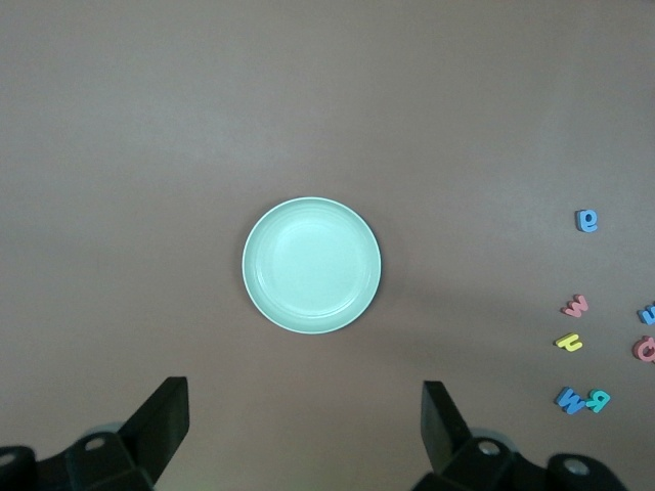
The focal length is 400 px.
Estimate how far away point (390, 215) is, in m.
0.59
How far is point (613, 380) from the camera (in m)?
0.62
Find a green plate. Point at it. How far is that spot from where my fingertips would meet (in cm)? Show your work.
Where the fingertips would meet: at (305, 399), depth ≈ 16.4 cm
Green plate: at (312, 264), depth ≈ 58.8 cm
Ahead = object depth - fingertip depth = 58.8 - 16.4 = 42.4 cm
Right of the fingertips ≈ -1.6 cm
Down from the fingertips ≈ -4.1 cm
Distance = √(ahead² + right² + down²) = √(42.4² + (-1.6)² + (-4.1)²) = 42.6 cm
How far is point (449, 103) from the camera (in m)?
0.57
